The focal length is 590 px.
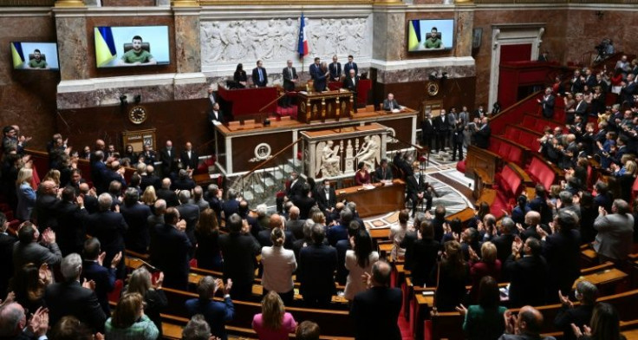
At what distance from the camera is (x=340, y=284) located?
671 cm

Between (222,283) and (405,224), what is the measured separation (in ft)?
7.99

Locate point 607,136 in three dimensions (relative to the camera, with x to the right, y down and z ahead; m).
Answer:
(5.29, -0.61, 10.91)

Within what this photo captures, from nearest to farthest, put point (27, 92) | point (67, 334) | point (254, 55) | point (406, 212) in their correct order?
point (67, 334)
point (406, 212)
point (27, 92)
point (254, 55)

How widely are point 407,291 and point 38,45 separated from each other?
32.5 ft

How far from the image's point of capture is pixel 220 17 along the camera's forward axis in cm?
1444

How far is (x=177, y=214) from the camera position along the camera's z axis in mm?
5809

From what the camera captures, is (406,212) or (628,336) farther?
(406,212)

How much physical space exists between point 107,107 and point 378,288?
10373mm

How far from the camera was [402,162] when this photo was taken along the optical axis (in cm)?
1252

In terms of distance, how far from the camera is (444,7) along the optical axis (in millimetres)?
16875

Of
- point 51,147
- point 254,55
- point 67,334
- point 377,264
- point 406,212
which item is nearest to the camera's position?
point 67,334

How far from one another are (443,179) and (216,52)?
6.33 meters

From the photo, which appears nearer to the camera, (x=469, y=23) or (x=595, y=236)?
(x=595, y=236)

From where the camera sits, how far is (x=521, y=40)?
18906mm

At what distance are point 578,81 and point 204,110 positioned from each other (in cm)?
967

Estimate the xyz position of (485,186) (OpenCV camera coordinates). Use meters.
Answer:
(3.63, 0.35, 12.93)

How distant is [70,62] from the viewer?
12672 mm

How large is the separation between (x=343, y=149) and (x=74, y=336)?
9632 mm

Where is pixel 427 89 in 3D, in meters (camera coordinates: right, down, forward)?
(3.15, -2.32, 17.19)

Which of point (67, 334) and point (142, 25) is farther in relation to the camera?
point (142, 25)

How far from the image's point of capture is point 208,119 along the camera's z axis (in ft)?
47.0

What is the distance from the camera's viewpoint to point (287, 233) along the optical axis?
657 cm
